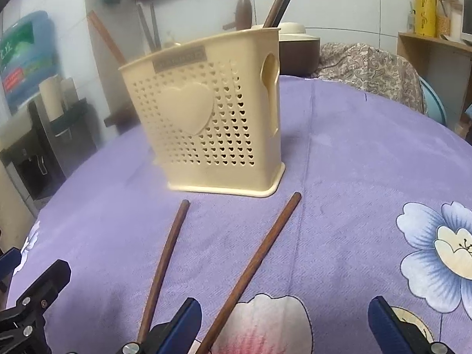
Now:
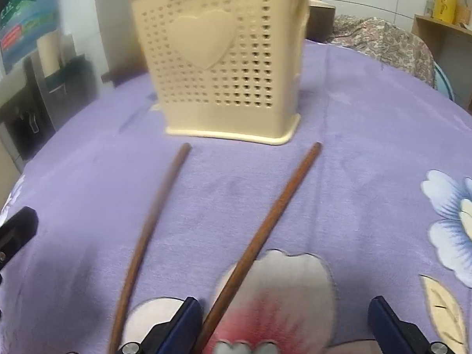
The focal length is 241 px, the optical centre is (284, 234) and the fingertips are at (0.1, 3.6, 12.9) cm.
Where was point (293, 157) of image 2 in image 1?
[277, 208]
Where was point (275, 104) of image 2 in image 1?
[257, 162]
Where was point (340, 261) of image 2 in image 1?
[315, 301]
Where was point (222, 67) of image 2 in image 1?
[207, 132]
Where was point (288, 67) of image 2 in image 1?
[265, 128]
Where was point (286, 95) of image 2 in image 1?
[266, 153]
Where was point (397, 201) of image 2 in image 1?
[371, 239]
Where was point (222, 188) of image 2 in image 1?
[217, 241]
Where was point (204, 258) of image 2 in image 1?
[205, 303]
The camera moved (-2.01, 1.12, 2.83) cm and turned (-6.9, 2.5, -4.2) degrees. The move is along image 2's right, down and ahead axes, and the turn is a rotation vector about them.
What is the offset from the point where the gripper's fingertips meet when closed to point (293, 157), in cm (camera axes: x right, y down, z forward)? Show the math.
In image 1: (277, 208)
Lens distortion: small
Without the rotation = (277, 208) rotated by (6.9, -2.5, 4.2) degrees = (269, 177)
Shift in x = 269 - 293 = -24 px
Pixels from centre = 269 - 284 = -15 px
Depth = (focal length · move right - pixels from centre · move ahead) / shift = (241 · (-2.01) - (-15) · 2.83) / (-24) = (-484.41 - (-42.45)) / (-24) = -441.96 / (-24) = 18.4 cm
Right of the camera ≈ 0.7 cm
Down from the camera ≈ -6.1 cm
Offset = (right, down, depth) - fingertips = (0.7, -6.1, 18.4) - (0.1, 3.6, 12.9) = (0.6, -9.7, 5.5) cm
Would the fingertips close on that exact spot? no
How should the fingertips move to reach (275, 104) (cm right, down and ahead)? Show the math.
In image 1: (257, 162)
Lens distortion: significant, but it mostly cancels in the depth
Without the rotation = (257, 162) rotated by (6.9, -2.5, 4.2) degrees = (252, 126)
Shift in x = 252 - 275 = -23 px
Pixels from centre = 252 - 284 = -32 px
Depth = (focal length · move right - pixels from centre · move ahead) / shift = (241 · (-2.01) - (-32) · 2.83) / (-23) = (-484.41 - (-90.56)) / (-23) = -393.85 / (-23) = 17.1 cm
Right of the camera ≈ -0.7 cm
Down from the camera ≈ -10.2 cm
Offset = (right, down, depth) - fingertips = (-0.7, -10.2, 17.1) - (0.1, 3.6, 12.9) = (-0.8, -13.8, 4.2) cm
Would the fingertips close on that exact spot? no
